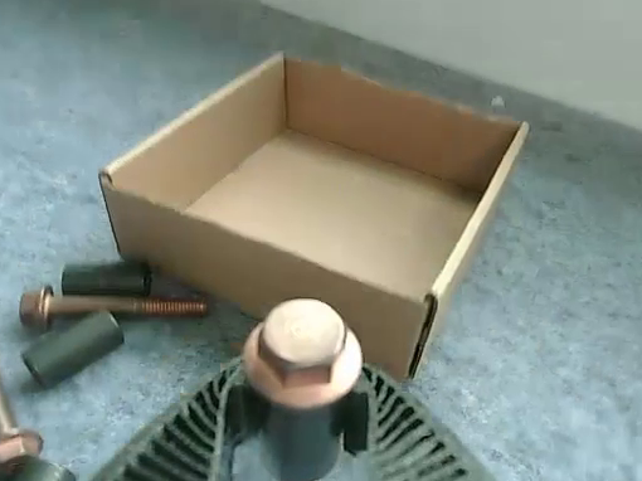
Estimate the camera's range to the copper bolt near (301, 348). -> 10.4cm.
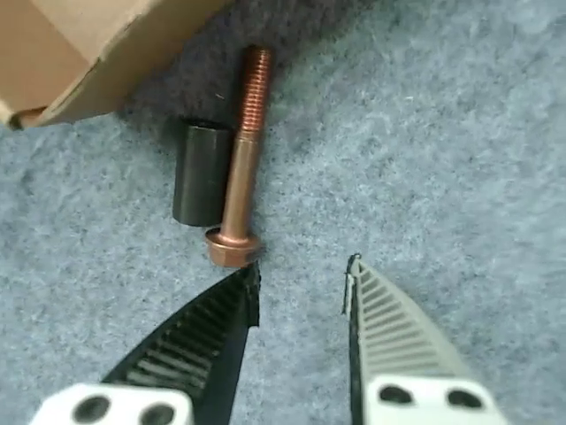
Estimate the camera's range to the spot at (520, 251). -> 14.6cm.
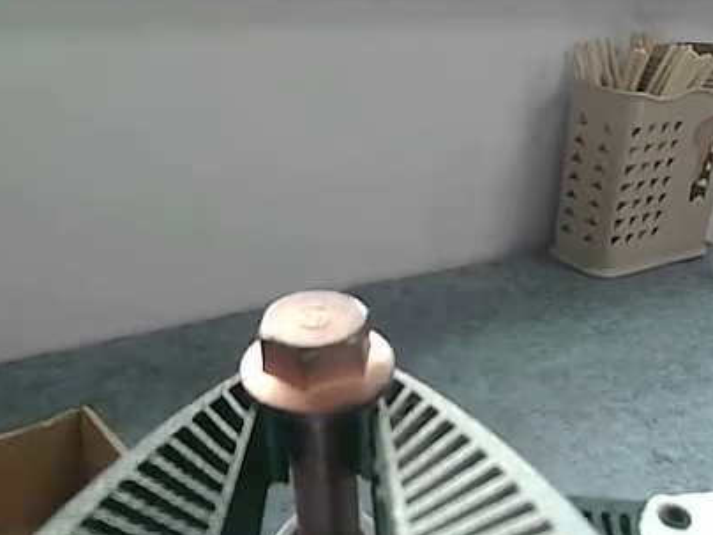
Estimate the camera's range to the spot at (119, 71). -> 46.8cm.
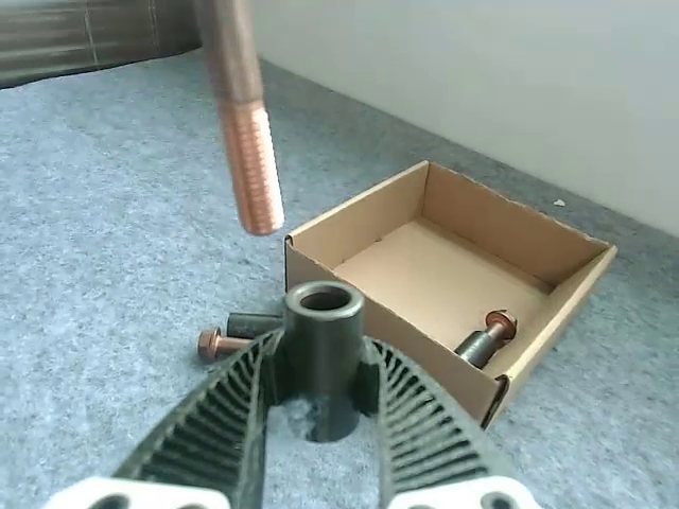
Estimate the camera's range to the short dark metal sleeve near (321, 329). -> 10.4cm.
